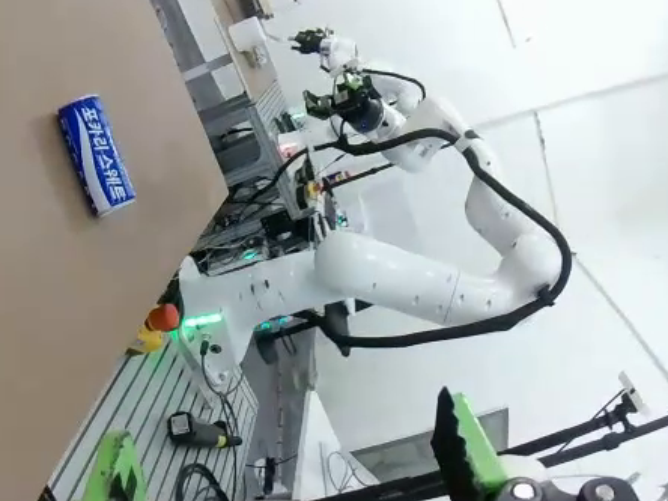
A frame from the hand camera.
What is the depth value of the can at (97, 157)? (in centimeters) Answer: Roughly 57.5 cm from the viewpoint.
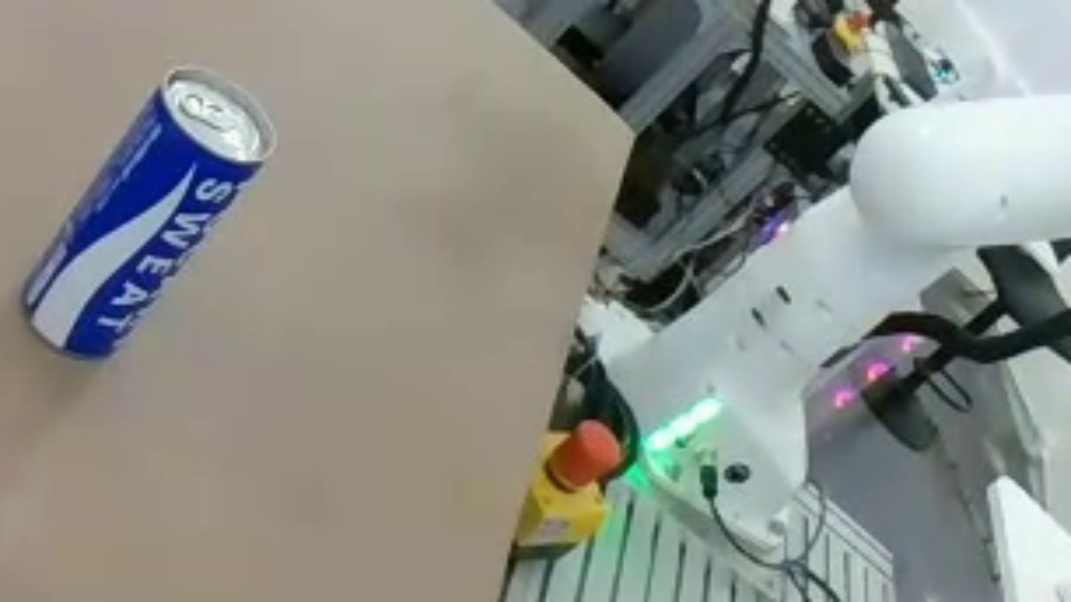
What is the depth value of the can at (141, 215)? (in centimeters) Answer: Roughly 48.7 cm from the viewpoint.
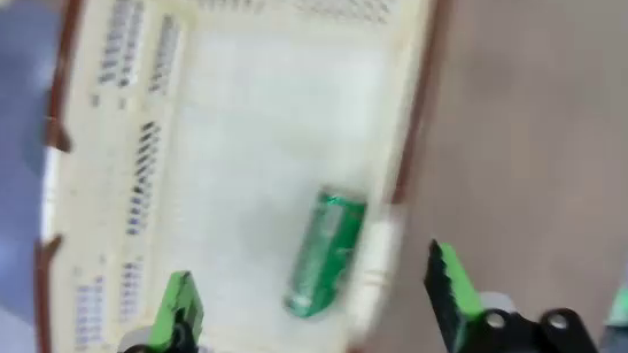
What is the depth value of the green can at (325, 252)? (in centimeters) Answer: Roughly 39.5 cm from the viewpoint.
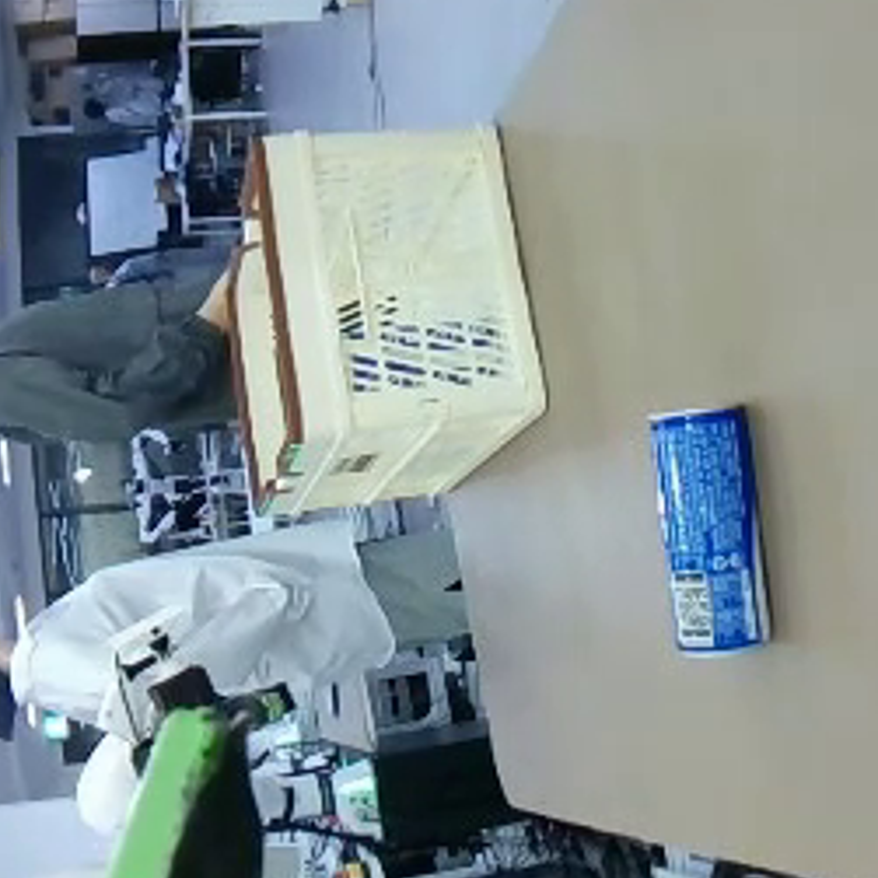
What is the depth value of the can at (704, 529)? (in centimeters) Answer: Roughly 66.3 cm from the viewpoint.
